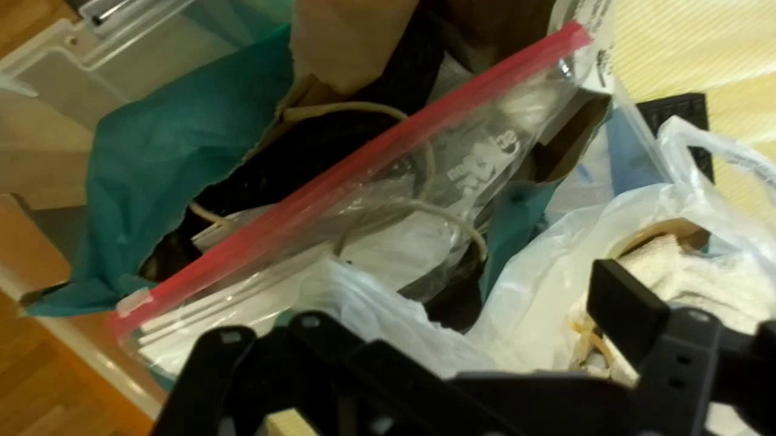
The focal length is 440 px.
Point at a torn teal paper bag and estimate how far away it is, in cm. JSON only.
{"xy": [173, 141], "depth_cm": 30.1}
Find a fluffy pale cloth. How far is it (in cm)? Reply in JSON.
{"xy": [720, 283], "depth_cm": 31.6}
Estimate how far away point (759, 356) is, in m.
0.109
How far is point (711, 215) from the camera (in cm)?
30.6
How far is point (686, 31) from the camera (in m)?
0.539
